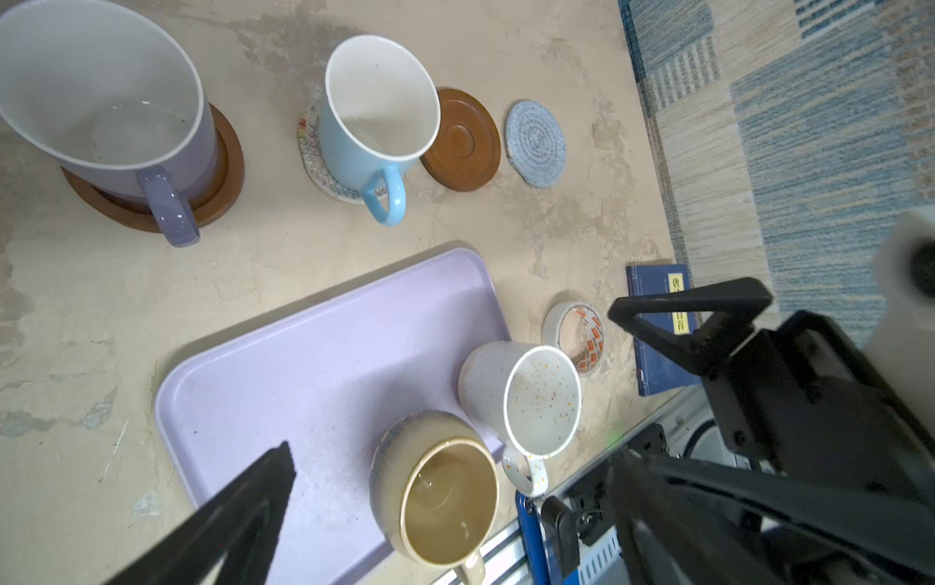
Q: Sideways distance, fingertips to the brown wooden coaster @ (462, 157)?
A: right 2.1cm
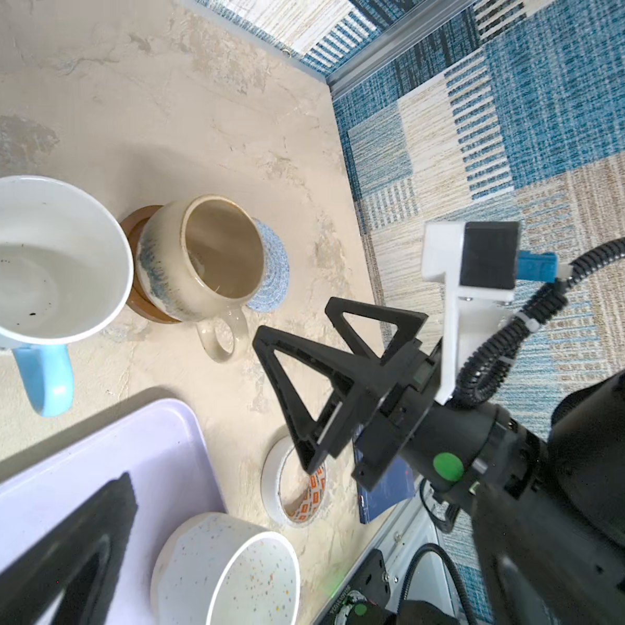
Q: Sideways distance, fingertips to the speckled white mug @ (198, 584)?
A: left 7.0cm
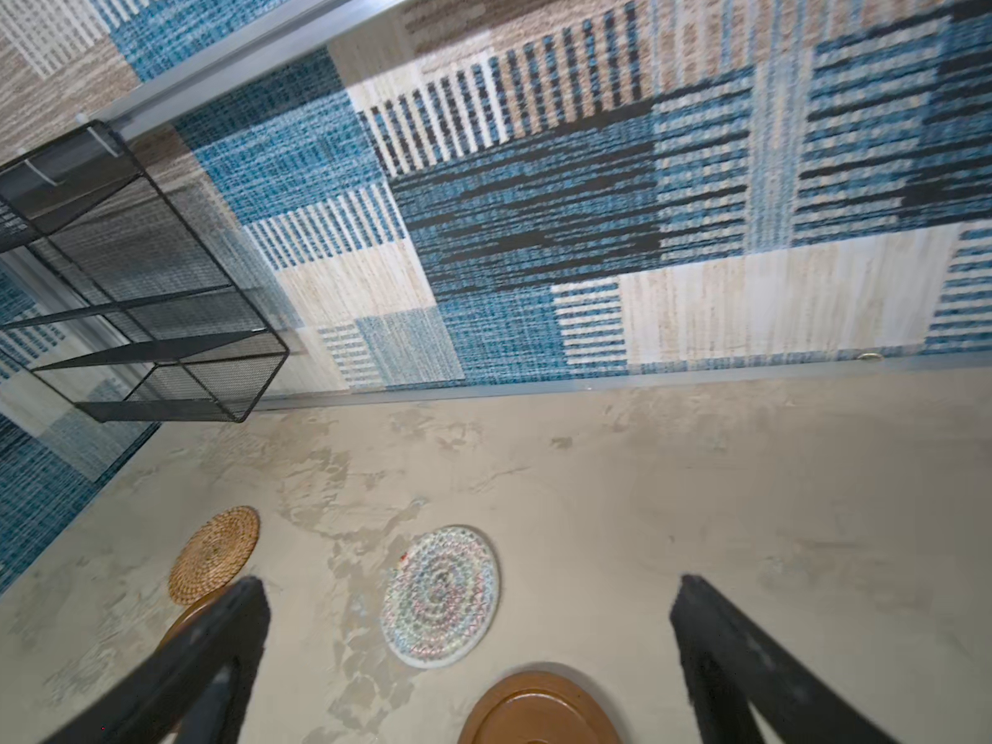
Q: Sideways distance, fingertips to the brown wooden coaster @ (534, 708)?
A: right 4.3cm
